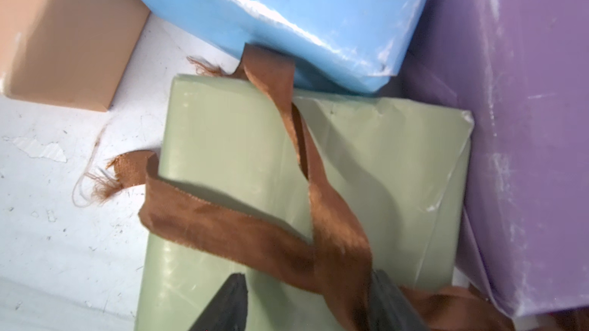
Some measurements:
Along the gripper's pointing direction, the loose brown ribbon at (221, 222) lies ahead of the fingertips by 0.014 m.
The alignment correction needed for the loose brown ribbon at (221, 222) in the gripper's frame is 0.033 m to the left and 0.016 m up.
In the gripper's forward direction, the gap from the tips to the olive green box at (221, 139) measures 0.031 m.
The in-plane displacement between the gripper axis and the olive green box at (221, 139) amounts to 0.035 m to the left and 0.042 m up.
